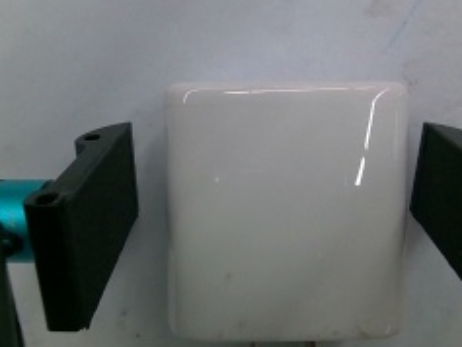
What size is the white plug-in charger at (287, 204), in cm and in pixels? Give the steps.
True size ≈ 4.8 cm
Endpoints: (287, 84), (287, 340)
Size in the image = 340 - 84 = 256 px
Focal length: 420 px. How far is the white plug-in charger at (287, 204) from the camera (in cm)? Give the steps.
Depth = focal length * true size / size in the image = 420 * 4.8 / 256 = 7.9 cm
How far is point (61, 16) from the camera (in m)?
0.101
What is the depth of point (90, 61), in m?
0.102
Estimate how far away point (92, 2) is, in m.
0.101
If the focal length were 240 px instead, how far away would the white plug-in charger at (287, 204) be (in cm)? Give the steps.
Depth = focal length * true size / size in the image = 240 * 4.8 / 256 = 4.5 cm
